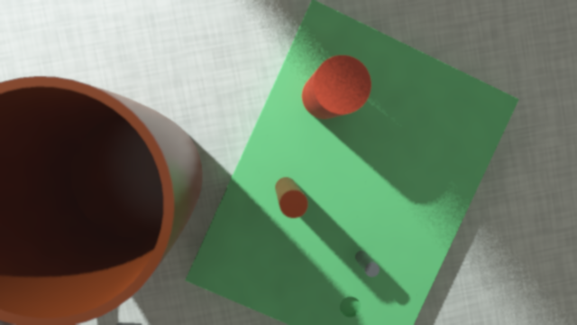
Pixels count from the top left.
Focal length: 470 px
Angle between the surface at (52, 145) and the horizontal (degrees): 87°
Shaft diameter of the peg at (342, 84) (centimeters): 2.4cm
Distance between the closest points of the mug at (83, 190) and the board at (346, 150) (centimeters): 1.1cm
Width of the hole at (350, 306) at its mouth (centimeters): 1.1cm
